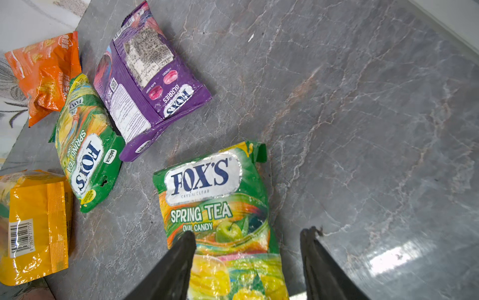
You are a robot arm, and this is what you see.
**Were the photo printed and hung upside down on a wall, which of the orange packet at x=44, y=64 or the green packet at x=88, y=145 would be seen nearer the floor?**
the orange packet

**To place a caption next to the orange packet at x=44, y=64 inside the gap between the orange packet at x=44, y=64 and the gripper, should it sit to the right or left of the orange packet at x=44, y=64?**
right

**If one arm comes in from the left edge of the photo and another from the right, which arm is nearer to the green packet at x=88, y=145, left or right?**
left

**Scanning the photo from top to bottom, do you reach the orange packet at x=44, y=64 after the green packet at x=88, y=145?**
no

